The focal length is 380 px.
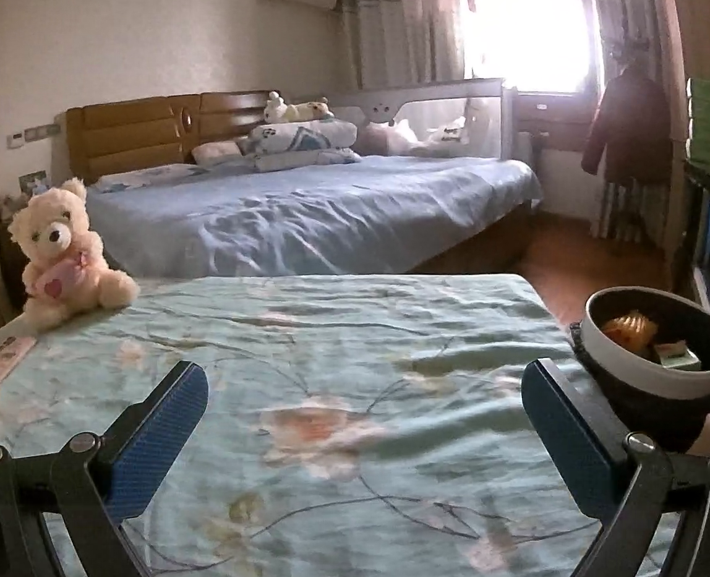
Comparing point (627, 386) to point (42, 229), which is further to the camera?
point (42, 229)

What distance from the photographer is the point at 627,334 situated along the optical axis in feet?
1.17

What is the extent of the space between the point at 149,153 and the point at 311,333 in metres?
2.42

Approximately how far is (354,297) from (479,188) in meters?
1.03

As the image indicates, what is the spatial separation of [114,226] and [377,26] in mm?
2942

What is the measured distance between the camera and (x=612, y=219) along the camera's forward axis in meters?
2.10

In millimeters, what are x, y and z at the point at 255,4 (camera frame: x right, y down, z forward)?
(-870, -2390, 2518)

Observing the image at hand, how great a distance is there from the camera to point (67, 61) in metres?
1.65

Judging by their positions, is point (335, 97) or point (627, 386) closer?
point (627, 386)

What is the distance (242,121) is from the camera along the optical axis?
107.62 inches

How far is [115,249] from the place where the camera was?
1043mm

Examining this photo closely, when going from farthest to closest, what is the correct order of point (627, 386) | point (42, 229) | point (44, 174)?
point (44, 174)
point (42, 229)
point (627, 386)

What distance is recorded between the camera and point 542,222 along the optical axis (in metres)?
2.52

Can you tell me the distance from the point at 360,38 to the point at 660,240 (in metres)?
2.99

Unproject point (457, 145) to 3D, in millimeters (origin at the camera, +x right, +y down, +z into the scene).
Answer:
(603, -832, 2080)

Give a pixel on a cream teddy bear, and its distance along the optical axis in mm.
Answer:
(65,255), 440 mm

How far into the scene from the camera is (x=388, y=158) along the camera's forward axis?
217.8cm

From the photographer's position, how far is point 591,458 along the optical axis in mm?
68

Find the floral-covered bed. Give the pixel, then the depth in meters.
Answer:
[318,373], 0.376 meters
